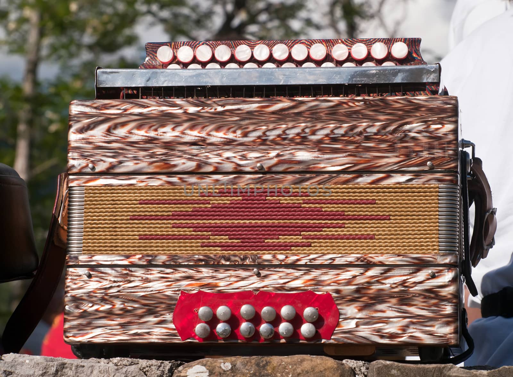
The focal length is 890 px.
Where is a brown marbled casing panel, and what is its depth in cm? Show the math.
Pixel: (350, 290)
Endpoints: (67, 299), (458, 302)
Size in the image = √((458 − 67)² + (302 − 299)²) = 391 px
Physical size ≈ 30.1 cm
Distance = focal length × physical size ÷ size in the image = 890 × 30.1 ÷ 391 = 68.5 cm
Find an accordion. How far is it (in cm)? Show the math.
Pixel: (267, 205)
Endpoints: (70, 217), (464, 189)
Size in the image = √((464 − 70)² + (217 − 189)²) = 395 px
Physical size ≈ 30.7 cm
Distance = focal length × physical size ÷ size in the image = 890 × 30.7 ÷ 395 = 69.2 cm
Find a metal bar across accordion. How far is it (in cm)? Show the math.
Pixel: (265, 77)
Endpoints: (96, 77), (437, 74)
Size in the image = √((437 − 96)² + (77 − 74)²) = 341 px
Physical size ≈ 27.4 cm
Distance = focal length × physical size ÷ size in the image = 890 × 27.4 ÷ 341 = 71.5 cm
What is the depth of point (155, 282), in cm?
69.5
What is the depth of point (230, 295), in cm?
69.0
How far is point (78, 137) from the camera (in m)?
0.707
